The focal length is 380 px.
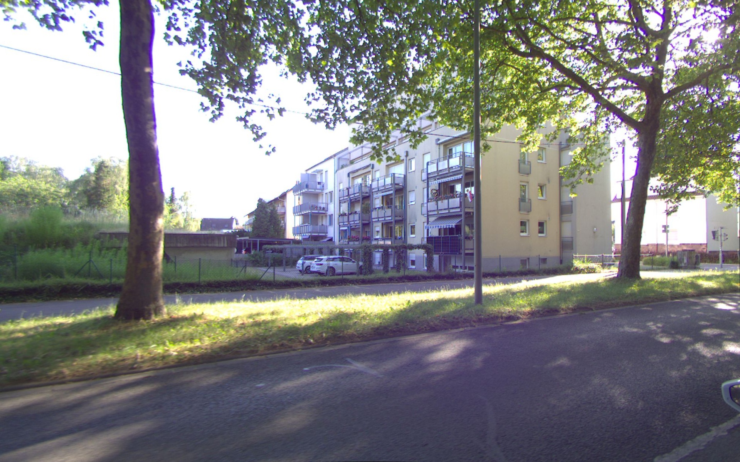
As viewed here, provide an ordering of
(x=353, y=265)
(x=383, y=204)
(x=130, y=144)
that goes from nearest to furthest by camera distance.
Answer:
1. (x=130, y=144)
2. (x=353, y=265)
3. (x=383, y=204)

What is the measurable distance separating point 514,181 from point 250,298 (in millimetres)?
22705

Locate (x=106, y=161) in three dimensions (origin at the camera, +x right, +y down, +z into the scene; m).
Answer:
(-42.09, -10.95, 59.91)

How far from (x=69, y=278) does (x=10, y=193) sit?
2684 inches

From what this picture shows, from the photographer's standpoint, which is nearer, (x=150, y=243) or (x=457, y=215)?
(x=150, y=243)

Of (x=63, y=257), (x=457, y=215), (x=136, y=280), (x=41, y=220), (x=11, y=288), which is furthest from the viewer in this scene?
(x=457, y=215)

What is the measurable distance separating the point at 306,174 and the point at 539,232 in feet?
109

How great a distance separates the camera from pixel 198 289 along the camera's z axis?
12459 millimetres

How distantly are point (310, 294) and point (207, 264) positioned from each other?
8.04 metres

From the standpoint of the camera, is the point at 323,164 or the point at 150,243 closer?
the point at 150,243

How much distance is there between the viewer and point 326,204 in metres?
49.3

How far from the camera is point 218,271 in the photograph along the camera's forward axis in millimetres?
15479

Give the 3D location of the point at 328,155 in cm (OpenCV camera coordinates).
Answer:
(-572, -962, 4857)

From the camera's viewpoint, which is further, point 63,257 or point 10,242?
point 10,242

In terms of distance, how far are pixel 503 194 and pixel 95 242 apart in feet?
78.4

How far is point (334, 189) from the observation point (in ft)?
155

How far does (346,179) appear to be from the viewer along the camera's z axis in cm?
4422

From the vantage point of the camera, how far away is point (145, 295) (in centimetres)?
613

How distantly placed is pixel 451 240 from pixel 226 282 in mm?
16469

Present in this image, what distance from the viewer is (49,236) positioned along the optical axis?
49.9ft

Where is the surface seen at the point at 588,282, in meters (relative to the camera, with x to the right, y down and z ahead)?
(7.08, 1.54, 12.44)

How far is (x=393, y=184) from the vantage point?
3345 cm

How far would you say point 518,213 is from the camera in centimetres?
2791
